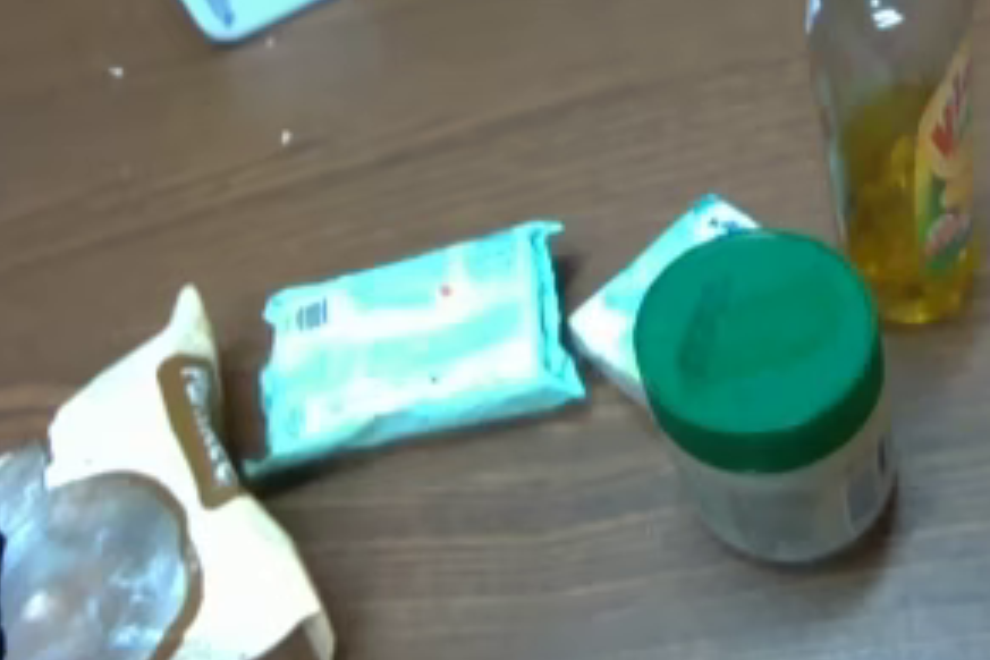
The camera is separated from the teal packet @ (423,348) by 0.396 m.
